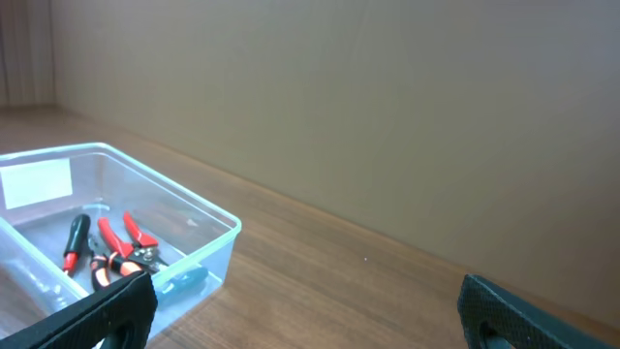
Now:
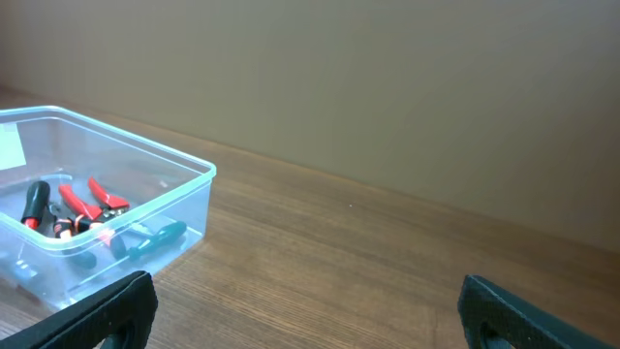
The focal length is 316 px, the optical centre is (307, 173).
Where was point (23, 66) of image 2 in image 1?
[78, 90]
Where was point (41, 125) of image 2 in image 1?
[89, 160]
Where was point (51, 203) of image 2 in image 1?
[90, 236]
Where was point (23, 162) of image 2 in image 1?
[70, 192]
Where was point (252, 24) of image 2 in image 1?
[287, 75]
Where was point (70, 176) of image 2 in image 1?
[107, 207]
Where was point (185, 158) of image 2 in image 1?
[214, 209]
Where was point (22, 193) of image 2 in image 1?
[67, 224]
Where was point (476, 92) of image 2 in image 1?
[499, 160]
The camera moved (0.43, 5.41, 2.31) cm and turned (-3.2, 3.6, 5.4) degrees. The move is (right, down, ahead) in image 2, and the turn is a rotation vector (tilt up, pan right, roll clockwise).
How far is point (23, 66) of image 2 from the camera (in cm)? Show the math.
Match in image 1: (78, 90)
Lens distortion: small
With the camera's turn undone = (78, 90) rotated by (3.2, -3.6, -5.4) degrees = (34, 91)
Disparity in y = 91 - 66 = 25 px
Pixels from centre = 91 - 173 = -82 px
Depth = (focal length * move down - pixels from centre * move ahead) / disparity = (316 * 5.41 - (-82) * 2.31) / 25 = (1709.56 - (-189.42)) / 25 = 1898.98 / 25 = 76.0 cm
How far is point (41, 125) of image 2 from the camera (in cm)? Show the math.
Match in image 1: (89, 160)
Lens distortion: small
With the camera's turn undone = (89, 160) rotated by (3.2, -3.6, -5.4) degrees = (57, 164)
Disparity in y = 164 - 125 = 39 px
Pixels from centre = 164 - 173 = -9 px
Depth = (focal length * move down - pixels from centre * move ahead) / disparity = (316 * 5.41 - (-9) * 2.31) / 39 = (1709.56 - (-20.79)) / 39 = 1730.35 / 39 = 44.4 cm
